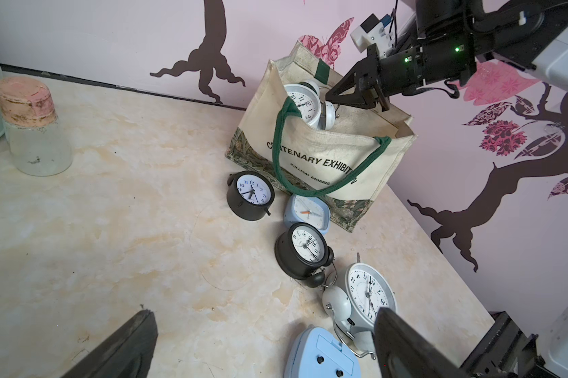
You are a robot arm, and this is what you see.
(1) The small black clock at (250, 192) width (mm)? Format: JSON
Solution: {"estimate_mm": 91}
(2) The small black clock at (250, 192) is how far from the camera (mm)? Format: JSON
Solution: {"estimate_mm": 434}
(3) Compute the depth of the light blue alarm clock at (309, 210) in camera coordinates. (in mm) Format: JSON
Solution: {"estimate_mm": 476}
